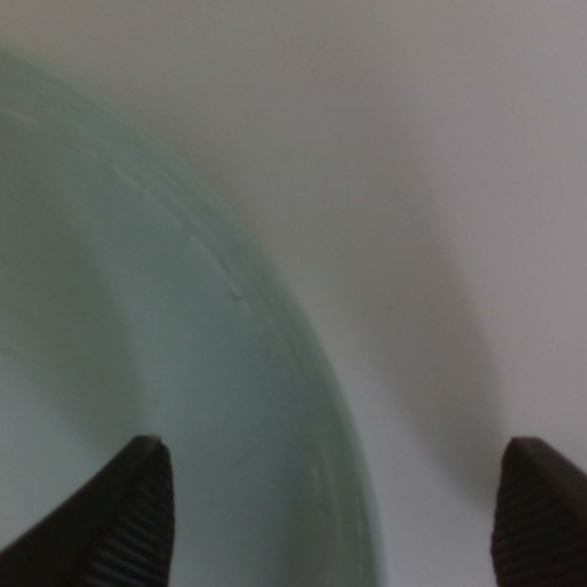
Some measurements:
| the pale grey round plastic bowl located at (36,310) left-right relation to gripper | Left. |
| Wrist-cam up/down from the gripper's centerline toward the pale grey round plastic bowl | Up. |
